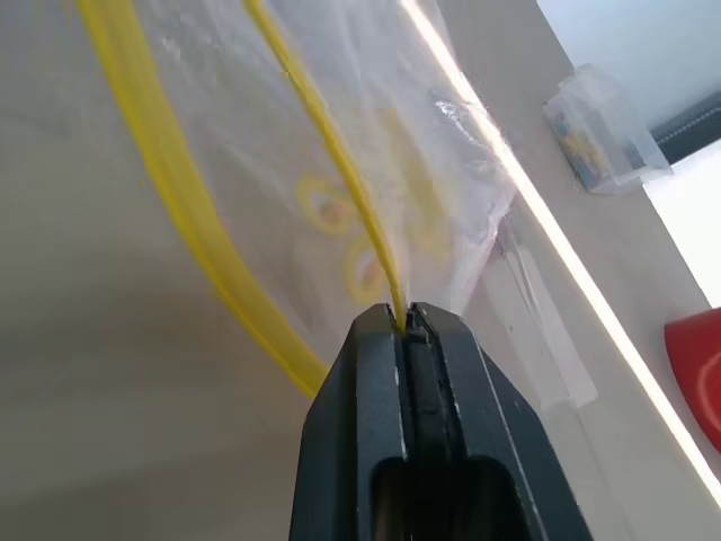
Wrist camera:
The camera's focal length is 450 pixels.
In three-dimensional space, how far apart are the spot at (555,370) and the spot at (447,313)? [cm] approx. 15.4 cm
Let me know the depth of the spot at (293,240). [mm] approx. 131 mm
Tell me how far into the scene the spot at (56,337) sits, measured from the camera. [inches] approx. 3.4 in
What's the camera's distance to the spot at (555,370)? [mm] approx. 211 mm
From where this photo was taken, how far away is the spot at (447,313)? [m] approx. 0.085 m
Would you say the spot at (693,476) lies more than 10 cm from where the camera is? yes
